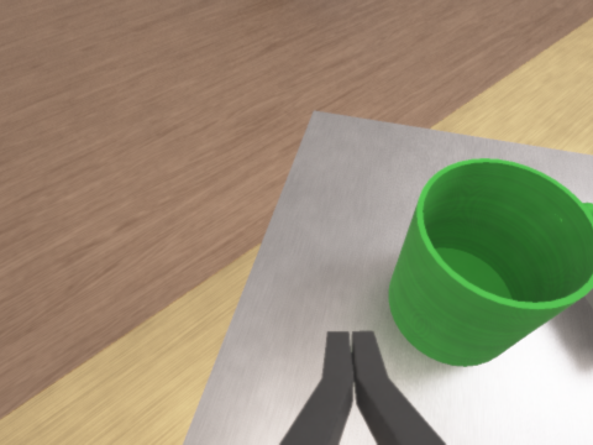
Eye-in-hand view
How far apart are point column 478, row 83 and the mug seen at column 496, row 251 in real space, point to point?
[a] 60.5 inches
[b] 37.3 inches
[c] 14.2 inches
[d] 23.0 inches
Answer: a
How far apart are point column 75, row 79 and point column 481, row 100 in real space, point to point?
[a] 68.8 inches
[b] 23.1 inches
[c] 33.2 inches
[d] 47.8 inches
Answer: a
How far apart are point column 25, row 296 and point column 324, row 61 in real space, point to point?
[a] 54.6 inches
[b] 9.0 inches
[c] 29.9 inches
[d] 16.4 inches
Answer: a
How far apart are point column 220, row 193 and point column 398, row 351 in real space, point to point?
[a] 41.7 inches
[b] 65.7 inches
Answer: a
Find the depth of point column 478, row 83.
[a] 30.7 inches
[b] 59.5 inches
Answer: b
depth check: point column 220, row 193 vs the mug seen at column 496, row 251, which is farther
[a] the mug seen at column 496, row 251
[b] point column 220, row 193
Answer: b
